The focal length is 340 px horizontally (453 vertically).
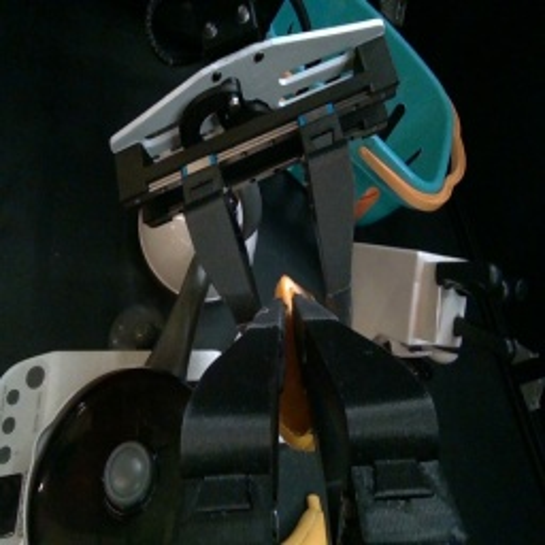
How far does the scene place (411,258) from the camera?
245 mm

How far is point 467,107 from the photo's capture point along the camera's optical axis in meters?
0.44

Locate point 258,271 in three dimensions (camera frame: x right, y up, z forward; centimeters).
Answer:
(-1.5, 0.0, 31.4)

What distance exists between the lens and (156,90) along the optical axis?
1.131ft

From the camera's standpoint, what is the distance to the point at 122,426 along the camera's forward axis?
7.42 inches

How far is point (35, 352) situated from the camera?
0.22 metres

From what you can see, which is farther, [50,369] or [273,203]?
[273,203]

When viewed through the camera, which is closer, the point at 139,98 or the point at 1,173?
the point at 1,173

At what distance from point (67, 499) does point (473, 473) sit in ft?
1.17

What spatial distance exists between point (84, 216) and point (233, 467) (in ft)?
0.83

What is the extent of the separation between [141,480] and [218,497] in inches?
4.68

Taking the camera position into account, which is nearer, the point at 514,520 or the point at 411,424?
the point at 411,424

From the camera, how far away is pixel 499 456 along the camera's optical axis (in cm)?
35.7

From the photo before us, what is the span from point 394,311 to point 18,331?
0.27 metres

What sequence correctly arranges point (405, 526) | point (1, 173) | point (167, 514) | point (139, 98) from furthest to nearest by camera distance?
point (139, 98) → point (1, 173) → point (167, 514) → point (405, 526)

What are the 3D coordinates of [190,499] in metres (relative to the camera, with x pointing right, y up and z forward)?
(-0.017, -0.036, 0.069)

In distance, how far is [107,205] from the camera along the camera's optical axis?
0.28m

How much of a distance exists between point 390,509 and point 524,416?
1.331ft

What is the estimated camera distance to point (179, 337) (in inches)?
8.54

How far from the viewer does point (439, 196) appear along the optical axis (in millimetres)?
281

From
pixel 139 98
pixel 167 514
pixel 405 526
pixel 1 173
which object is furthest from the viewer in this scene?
pixel 139 98

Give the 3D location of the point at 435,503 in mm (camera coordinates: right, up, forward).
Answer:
(33, -35, 67)

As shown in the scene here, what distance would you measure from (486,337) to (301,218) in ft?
0.62
